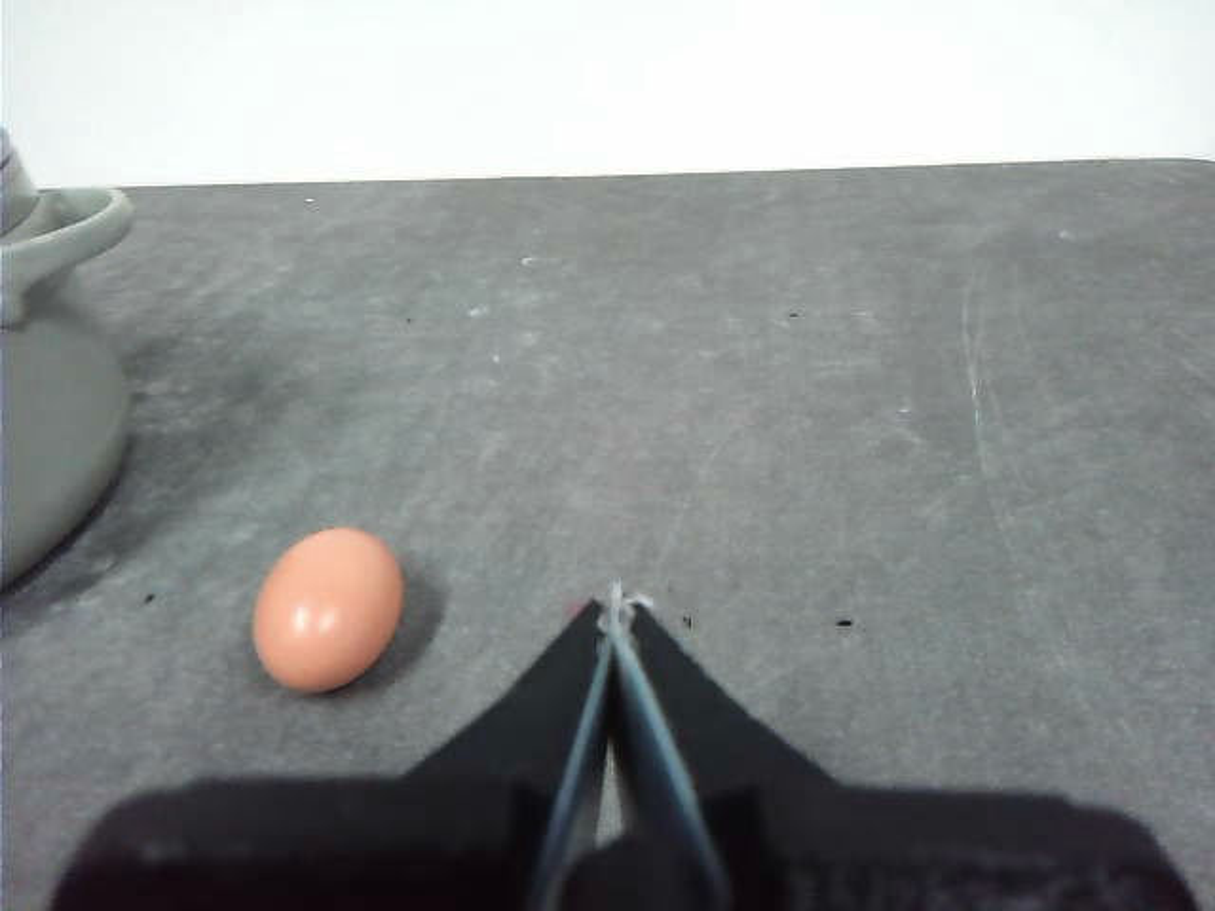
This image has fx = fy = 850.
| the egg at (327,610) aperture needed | 0.05m |
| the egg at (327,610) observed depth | 0.26m |
